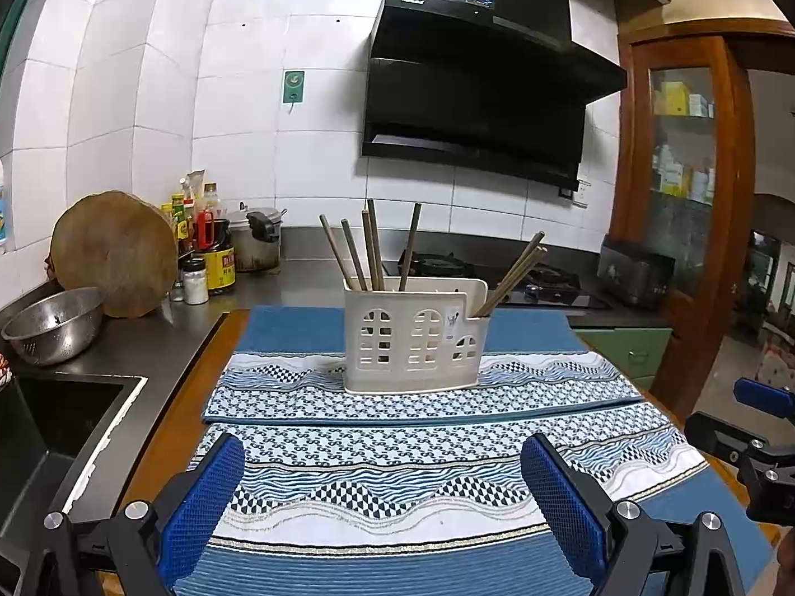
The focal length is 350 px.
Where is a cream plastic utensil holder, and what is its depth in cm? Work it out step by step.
Position in the image: (417, 339)
Opposite edges: (345, 335), (486, 335)
Size in the image = 486 - 345 = 141 px
Physical size ~ 18.8 cm
Distance = focal length * physical size / size in the image = 350 * 18.8 / 141 = 46.7 cm
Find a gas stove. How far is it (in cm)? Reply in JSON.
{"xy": [547, 286], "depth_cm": 107.8}
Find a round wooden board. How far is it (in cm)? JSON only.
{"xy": [112, 240], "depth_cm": 57.5}
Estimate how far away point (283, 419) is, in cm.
38.8
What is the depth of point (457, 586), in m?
0.220
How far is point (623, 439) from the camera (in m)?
0.376
